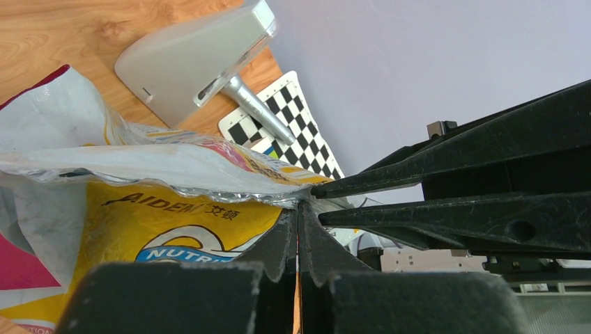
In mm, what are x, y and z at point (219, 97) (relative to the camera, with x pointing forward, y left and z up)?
(522, 141, 127)

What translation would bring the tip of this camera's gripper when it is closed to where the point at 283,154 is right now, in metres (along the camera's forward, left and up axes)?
(0.489, 0.036, 0.051)

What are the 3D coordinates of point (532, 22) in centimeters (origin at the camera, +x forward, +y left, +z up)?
(57.1, -44.4, 28.3)

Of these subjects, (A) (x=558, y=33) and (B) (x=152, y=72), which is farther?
(A) (x=558, y=33)

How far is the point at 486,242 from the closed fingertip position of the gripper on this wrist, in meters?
0.090

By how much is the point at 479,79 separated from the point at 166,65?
0.630 metres

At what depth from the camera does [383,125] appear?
0.783 metres

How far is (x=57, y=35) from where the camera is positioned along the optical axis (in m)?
0.329

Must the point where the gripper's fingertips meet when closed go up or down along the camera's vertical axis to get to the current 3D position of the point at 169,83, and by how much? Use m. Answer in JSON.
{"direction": "up", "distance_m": 0.125}

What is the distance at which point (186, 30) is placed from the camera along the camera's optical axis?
1.115 feet

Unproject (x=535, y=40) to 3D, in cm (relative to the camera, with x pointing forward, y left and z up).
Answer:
(58.4, -46.0, 25.4)

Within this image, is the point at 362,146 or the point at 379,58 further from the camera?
the point at 362,146

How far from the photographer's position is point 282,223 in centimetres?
11.0

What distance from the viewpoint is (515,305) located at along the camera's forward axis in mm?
32

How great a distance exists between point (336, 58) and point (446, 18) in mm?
244

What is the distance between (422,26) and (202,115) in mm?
493

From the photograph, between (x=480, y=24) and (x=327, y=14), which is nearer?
(x=480, y=24)

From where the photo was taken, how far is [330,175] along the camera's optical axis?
0.807 m

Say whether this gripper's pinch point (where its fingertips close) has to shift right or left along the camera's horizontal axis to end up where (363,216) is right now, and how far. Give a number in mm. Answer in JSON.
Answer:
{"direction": "right", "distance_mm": 29}

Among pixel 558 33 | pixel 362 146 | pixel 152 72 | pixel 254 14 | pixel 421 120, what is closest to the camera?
pixel 254 14

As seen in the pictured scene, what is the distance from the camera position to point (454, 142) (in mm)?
125

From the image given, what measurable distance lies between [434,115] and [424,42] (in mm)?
175

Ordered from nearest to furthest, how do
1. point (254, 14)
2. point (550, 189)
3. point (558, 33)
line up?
point (550, 189), point (254, 14), point (558, 33)

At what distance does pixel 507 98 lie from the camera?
65.5cm

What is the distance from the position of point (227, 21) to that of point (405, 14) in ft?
1.526

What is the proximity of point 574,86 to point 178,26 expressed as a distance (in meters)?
0.377

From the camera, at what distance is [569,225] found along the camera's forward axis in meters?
0.105
